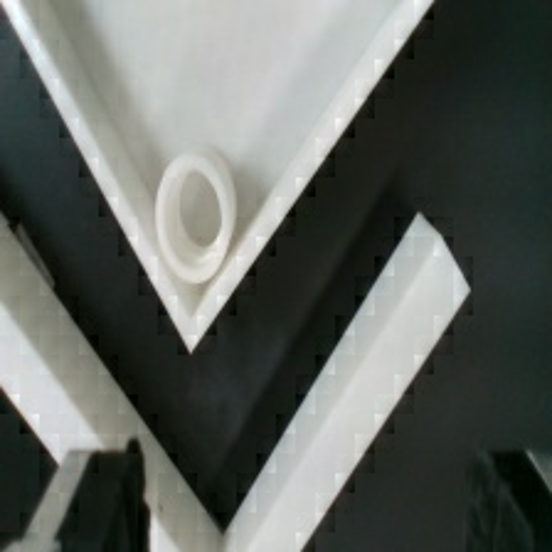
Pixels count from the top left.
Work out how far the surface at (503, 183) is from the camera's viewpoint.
The surface at (503, 183) sits about 19.8 centimeters away.
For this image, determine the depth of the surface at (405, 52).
It's 18.8 centimeters away.
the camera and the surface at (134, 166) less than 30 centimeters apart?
yes
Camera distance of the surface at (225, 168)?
18.9 centimeters from the camera.
